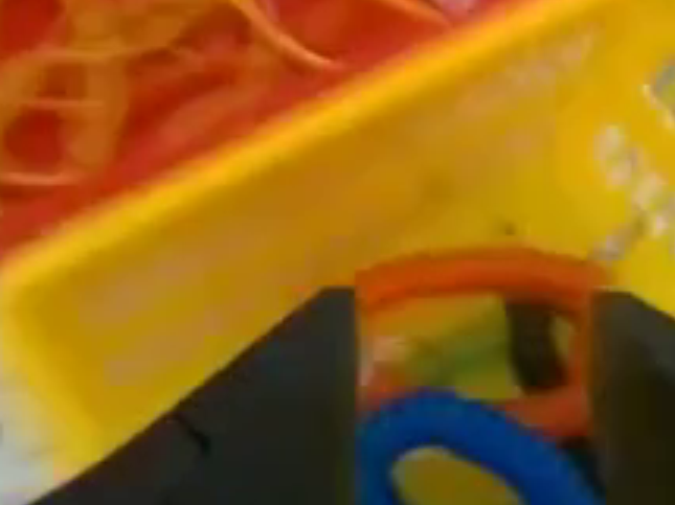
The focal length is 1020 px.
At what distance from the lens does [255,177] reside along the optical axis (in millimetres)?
171

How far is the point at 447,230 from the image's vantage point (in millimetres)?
231

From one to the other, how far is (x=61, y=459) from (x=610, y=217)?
141mm

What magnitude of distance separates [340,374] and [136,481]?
25 mm

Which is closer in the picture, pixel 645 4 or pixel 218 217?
pixel 218 217

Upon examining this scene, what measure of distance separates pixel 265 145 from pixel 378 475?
0.207 feet

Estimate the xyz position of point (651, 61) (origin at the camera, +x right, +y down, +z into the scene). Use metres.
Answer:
(0.070, -0.042, 0.218)

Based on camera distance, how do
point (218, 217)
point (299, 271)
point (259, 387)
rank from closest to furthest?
point (259, 387), point (218, 217), point (299, 271)

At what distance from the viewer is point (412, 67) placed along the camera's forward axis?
0.597 feet

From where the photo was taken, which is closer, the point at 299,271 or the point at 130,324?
the point at 130,324

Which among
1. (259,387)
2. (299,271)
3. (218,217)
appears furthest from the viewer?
(299,271)

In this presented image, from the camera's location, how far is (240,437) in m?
0.073

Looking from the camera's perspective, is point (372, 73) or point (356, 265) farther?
point (356, 265)

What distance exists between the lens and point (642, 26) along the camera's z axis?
21.5 cm

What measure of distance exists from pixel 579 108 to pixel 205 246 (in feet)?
0.331

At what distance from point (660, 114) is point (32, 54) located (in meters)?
0.139

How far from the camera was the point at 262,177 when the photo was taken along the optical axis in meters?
0.172

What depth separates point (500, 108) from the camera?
210mm

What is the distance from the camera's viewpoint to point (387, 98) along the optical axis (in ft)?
0.589

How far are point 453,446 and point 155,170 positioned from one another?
0.231 feet

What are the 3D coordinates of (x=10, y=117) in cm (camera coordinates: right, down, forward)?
(-7.0, -3.0, 22.2)

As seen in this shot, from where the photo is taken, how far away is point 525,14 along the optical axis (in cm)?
19.2

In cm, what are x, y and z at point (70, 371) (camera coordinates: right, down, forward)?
(-4.0, 1.8, 16.0)
